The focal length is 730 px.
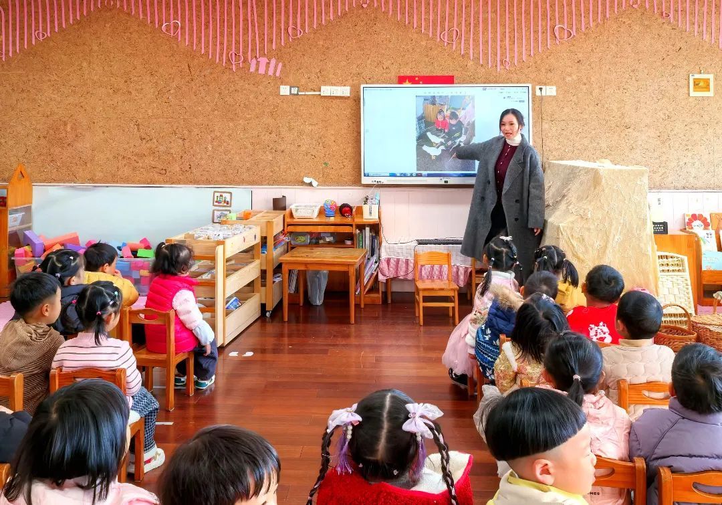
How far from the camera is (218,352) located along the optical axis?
490 centimetres

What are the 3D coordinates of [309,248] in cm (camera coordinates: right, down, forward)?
(-45, -4, 645)

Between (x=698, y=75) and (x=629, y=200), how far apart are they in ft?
8.31

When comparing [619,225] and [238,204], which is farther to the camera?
[238,204]

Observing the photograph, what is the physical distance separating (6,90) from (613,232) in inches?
222

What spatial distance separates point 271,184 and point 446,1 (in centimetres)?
231

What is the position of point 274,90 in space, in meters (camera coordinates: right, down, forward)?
(-0.80, -1.50, 6.76)

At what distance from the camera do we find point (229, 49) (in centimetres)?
676

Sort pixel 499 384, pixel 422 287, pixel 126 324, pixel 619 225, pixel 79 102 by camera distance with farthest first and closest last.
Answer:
pixel 79 102 → pixel 422 287 → pixel 619 225 → pixel 126 324 → pixel 499 384

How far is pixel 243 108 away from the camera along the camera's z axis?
679cm

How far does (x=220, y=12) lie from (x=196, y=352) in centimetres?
383

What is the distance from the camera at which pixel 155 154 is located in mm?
6883

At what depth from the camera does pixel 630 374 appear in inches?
104

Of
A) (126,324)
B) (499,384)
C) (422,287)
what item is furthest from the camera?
(422,287)

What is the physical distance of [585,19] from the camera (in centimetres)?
652

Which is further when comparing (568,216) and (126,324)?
(568,216)

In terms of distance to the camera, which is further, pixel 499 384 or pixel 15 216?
pixel 15 216

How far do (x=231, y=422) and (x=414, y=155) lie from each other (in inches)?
143

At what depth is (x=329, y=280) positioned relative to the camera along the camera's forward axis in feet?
23.1

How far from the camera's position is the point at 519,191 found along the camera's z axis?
5.67m

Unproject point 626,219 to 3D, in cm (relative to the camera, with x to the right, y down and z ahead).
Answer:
(171, -21, 470)

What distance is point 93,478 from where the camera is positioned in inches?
60.6

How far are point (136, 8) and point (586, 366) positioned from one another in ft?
19.6
